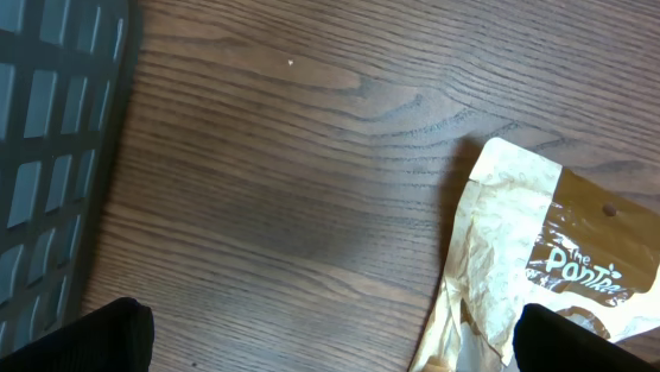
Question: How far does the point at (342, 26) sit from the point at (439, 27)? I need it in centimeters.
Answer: Roughly 5.9 cm

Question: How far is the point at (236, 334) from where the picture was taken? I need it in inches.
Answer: Roughly 10.4 in

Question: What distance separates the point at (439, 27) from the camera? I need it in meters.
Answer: Roughly 0.234 m

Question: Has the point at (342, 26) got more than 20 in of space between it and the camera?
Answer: No

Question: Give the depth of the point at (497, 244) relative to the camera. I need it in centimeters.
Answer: Roughly 20.5 cm

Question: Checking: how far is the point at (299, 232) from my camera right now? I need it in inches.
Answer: Roughly 10.0 in

